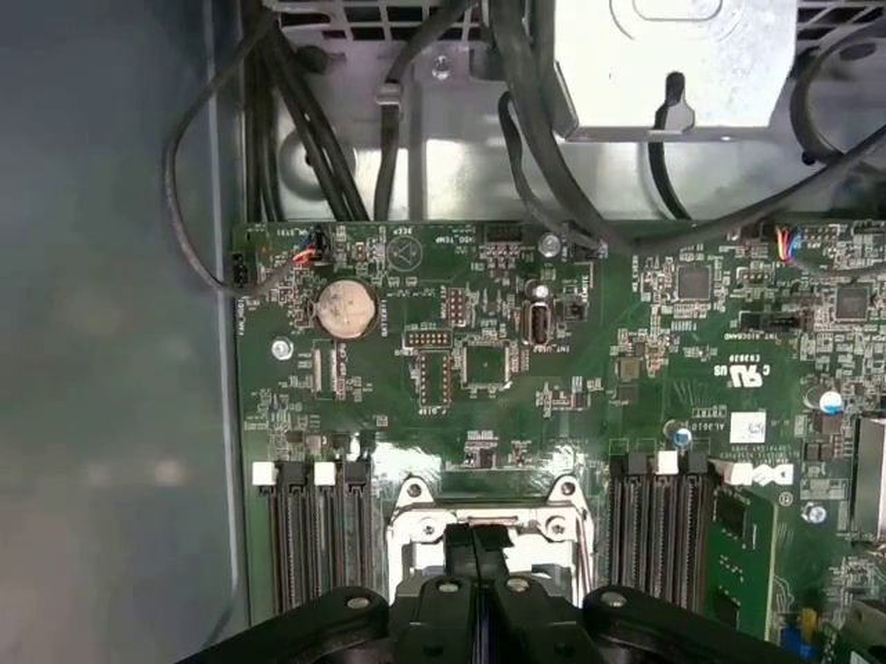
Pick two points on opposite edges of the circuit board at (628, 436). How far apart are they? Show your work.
True span: about 22.5 cm
Edge pixels: (243, 419), (855, 446)
Span in pixels = sqrt((855 - 243)^2 + (446 - 419)^2) = 613 px
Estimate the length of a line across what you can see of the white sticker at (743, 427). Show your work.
True span: about 1.3 cm
Edge pixels: (730, 427), (764, 427)
Span in pixels = 764 - 730 = 34 px
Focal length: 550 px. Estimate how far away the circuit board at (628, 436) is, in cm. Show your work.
Depth = focal length * true span / span in pixels = 550 * 22.5 / 613 = 20.2 cm
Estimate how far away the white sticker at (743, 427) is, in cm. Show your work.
Depth = focal length * true span / span in pixels = 550 * 1.3 / 34 = 21.0 cm
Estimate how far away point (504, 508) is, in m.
0.196
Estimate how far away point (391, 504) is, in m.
0.200
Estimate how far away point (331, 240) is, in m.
0.191
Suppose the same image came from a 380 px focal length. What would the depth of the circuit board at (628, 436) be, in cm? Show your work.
Depth = focal length * true span / span in pixels = 380 * 22.5 / 613 = 13.9 cm
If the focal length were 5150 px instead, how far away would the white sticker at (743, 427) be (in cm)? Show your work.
Depth = focal length * true span / span in pixels = 5150 * 1.3 / 34 = 196.9 cm
